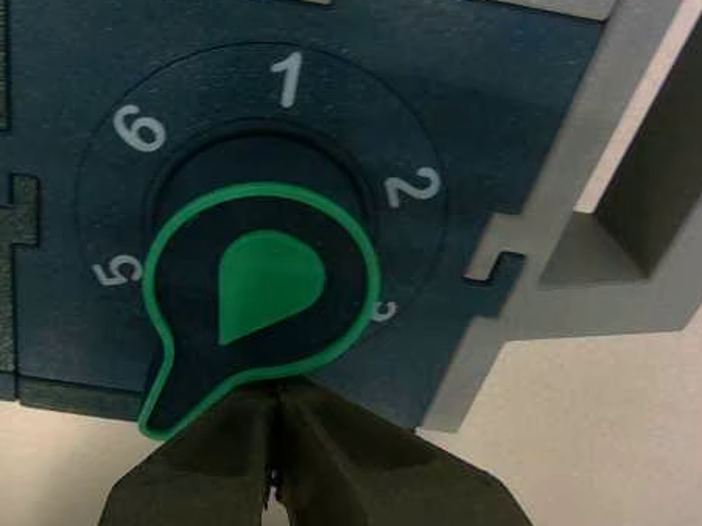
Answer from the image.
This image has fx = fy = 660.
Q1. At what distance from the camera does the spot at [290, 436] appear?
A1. 11.9 centimeters

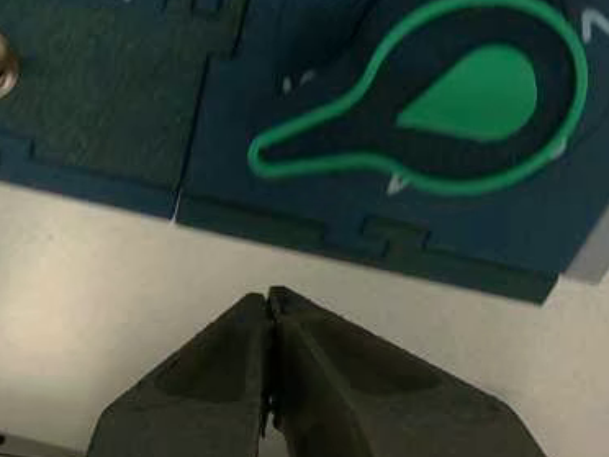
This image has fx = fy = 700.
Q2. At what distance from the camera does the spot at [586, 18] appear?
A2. 14.4 centimeters

